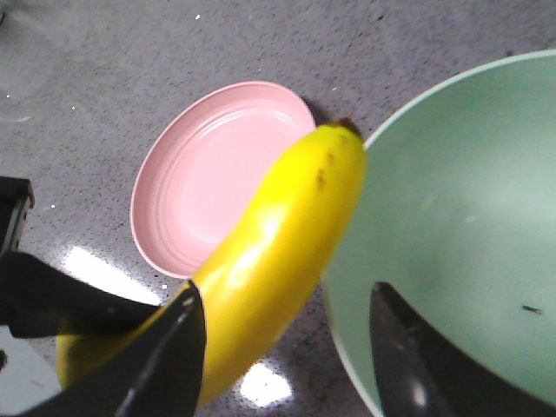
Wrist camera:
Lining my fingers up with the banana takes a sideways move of 1 centimeter to the left.
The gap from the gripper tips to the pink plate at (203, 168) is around 32 centimeters.
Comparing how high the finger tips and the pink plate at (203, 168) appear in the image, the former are lower.
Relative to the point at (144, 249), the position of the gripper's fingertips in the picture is lower.
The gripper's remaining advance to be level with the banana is 4 centimeters.
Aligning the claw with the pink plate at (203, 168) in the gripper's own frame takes 7 centimeters to the left and 5 centimeters down.
